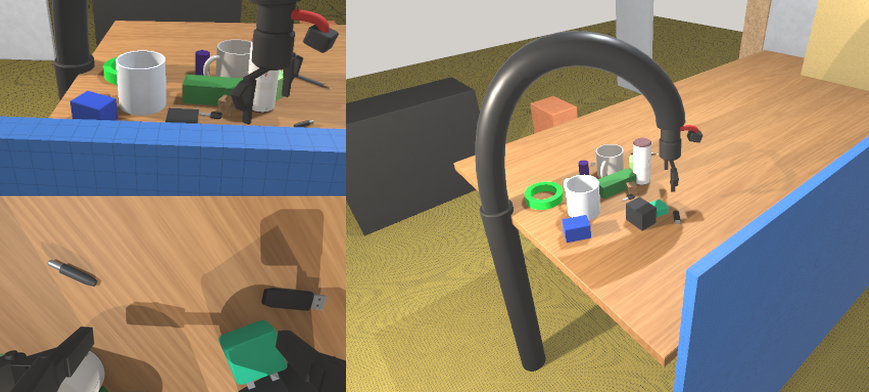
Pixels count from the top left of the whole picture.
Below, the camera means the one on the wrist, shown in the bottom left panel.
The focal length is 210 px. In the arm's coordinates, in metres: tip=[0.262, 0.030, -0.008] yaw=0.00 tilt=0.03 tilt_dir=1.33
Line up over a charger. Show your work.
Charger: at (253, 352)
Where the gripper would land: (181, 303)
Offset right in the image ~ 0.057 m
Offset up in the image ~ -0.032 m
Image right, in the arm's axes = (cos(yaw), sin(yaw)) = (cos(0.00), sin(0.00)) = (1.000, 0.000)
Image up, in the arm's axes = (-sin(yaw), cos(yaw)) = (0.000, 1.000)
Move = offset right * image right + offset up * image up = 0.057 * (1.000, 0.000) + (-0.032) * (0.000, 1.000) = (0.057, -0.032) m
Target = tip + move = (0.262, 0.030) + (0.057, -0.032) = (0.319, -0.002) m
Length of the move = sqrt(0.057**2 + (-0.032)**2) = 0.065 m
Lined up before the move (within 0.02 m)? 0.065 >= 0.02, so no
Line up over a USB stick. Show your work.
USB stick: at (293, 299)
Where the gripper would land: (181, 303)
Offset right in the image ~ 0.091 m
Offset up in the image ~ 0.008 m
Image right, in the arm's axes = (cos(yaw), sin(yaw)) = (cos(0.00), sin(0.00)) = (1.000, 0.000)
Image up, in the arm's axes = (-sin(yaw), cos(yaw)) = (0.000, 1.000)
Move = offset right * image right + offset up * image up = 0.091 * (1.000, 0.000) + 0.008 * (0.000, 1.000) = (0.091, 0.008) m
Target = tip + move = (0.262, 0.030) + (0.091, 0.008) = (0.353, 0.038) m
Length of the move = sqrt(0.091**2 + 0.008**2) = 0.091 m
Lined up before the move (within 0.02 m)? 0.091 >= 0.02, so no
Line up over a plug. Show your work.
Plug: at (73, 273)
Where the gripper would land: (181, 303)
Offset right in the image ~ -0.086 m
Offset up in the image ~ 0.027 m
Image right, in the arm's axes = (cos(yaw), sin(yaw)) = (cos(0.00), sin(0.00)) = (1.000, 0.000)
Image up, in the arm's axes = (-sin(yaw), cos(yaw)) = (0.000, 1.000)
Move = offset right * image right + offset up * image up = -0.086 * (1.000, 0.000) + 0.027 * (0.000, 1.000) = (-0.086, 0.027) m
Target = tip + move = (0.262, 0.030) + (-0.086, 0.027) = (0.176, 0.057) m
Length of the move = sqrt((-0.086)**2 + 0.027**2) = 0.090 m
Lined up before the move (within 0.02 m)? 0.090 >= 0.02, so no
